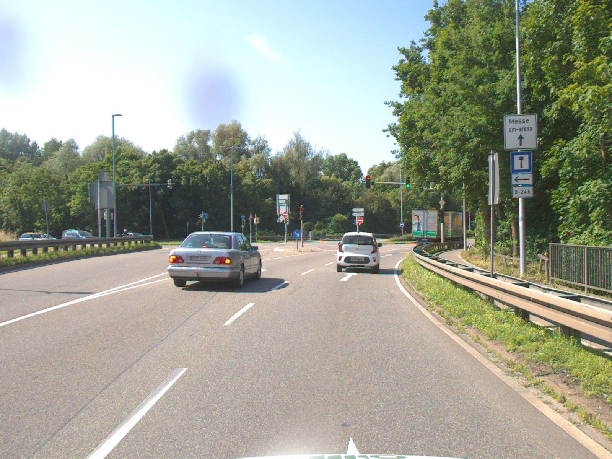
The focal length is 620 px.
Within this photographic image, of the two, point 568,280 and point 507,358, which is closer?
point 507,358

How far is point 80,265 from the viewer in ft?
85.4

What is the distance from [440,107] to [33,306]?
1695 cm

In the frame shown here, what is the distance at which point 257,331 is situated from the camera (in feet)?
31.8

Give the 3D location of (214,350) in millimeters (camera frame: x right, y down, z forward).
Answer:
(-1179, 1497, 8053)

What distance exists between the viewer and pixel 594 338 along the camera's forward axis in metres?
6.27

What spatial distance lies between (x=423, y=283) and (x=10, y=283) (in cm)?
1138

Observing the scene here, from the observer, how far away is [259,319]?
11.0 metres

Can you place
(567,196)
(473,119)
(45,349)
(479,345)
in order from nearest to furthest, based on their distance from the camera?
1. (45,349)
2. (479,345)
3. (567,196)
4. (473,119)

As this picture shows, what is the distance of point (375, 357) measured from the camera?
774 centimetres

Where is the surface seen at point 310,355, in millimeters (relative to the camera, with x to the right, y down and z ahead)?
(55, 1530, 7866)

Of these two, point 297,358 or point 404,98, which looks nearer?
point 297,358

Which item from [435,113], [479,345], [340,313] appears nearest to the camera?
[479,345]

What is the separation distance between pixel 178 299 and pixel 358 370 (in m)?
7.94

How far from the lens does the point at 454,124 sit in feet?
70.3

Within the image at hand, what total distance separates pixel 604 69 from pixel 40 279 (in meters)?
15.8

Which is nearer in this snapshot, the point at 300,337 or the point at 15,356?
the point at 15,356

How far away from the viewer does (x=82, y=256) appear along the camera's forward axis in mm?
29589

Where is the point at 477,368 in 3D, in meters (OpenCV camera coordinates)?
(1.98, 1.53, 7.08)

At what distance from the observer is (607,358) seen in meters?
6.88

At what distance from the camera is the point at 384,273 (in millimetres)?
24890

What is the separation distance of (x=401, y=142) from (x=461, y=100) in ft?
36.7

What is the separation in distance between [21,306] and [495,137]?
16.7m
